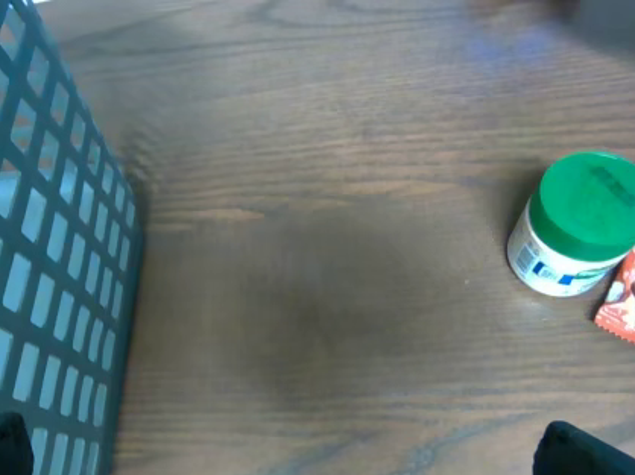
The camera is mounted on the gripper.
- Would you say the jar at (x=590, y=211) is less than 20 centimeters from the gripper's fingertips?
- no
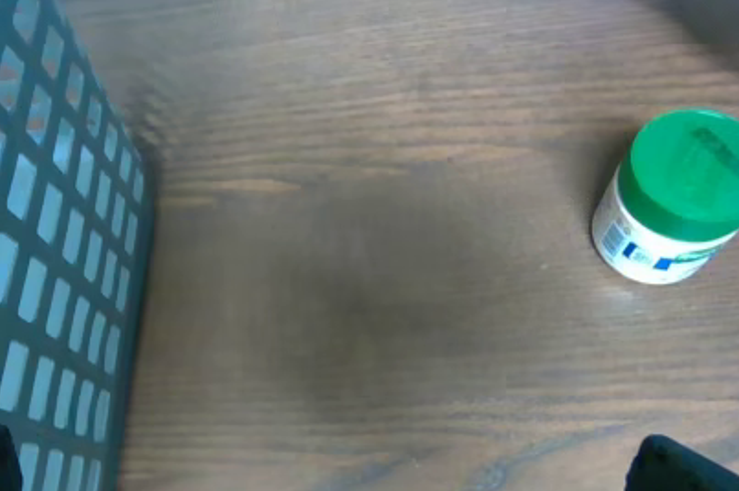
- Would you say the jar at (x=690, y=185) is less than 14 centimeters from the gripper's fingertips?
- no
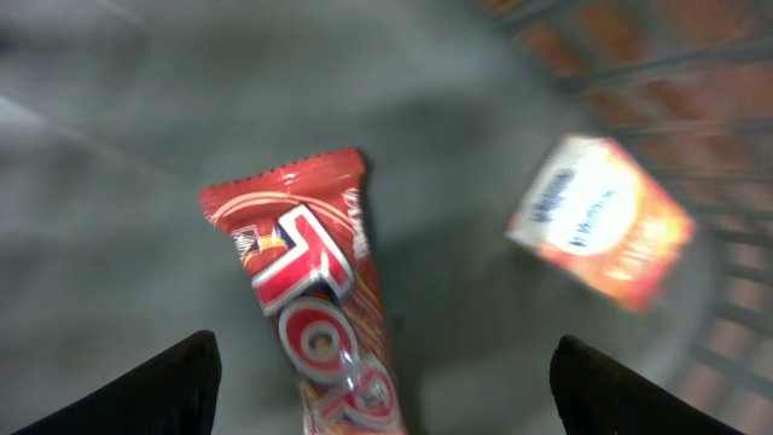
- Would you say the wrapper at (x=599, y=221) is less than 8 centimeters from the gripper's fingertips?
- no
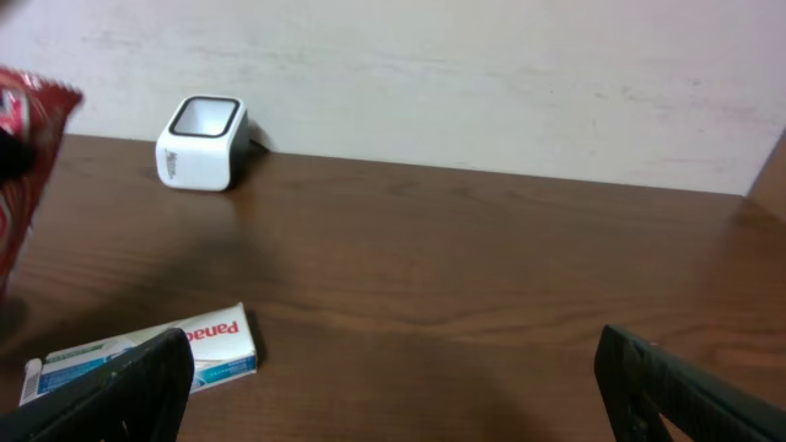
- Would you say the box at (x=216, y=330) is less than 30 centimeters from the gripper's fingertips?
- yes
